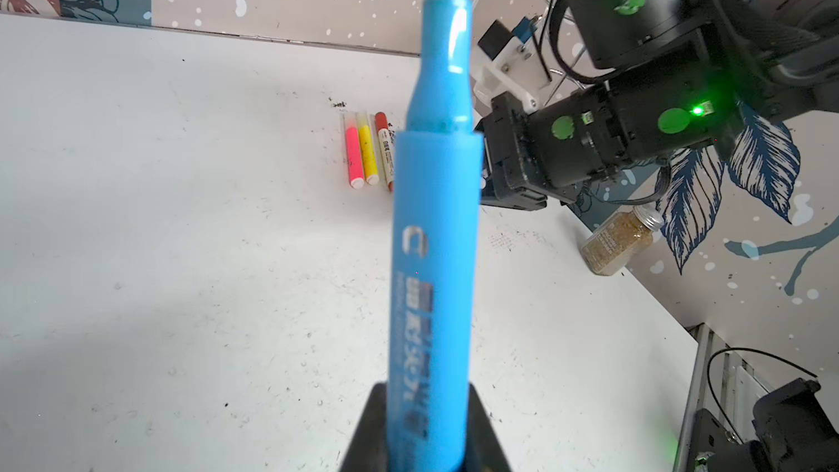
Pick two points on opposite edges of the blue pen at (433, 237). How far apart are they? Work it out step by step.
Real size ≈ 1.3 cm
Edge pixels: (393, 235), (476, 240)
Size in the image = √((476 − 393)² + (240 − 235)²) = 83 px
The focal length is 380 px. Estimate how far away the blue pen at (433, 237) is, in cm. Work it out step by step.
Depth = focal length × real size / size in the image = 380 × 1.3 / 83 = 6.0 cm
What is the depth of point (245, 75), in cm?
48.5
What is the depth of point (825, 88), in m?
0.176
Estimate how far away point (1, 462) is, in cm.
18.4
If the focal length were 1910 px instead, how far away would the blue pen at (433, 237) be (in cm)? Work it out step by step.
Depth = focal length × real size / size in the image = 1910 × 1.3 / 83 = 29.9 cm
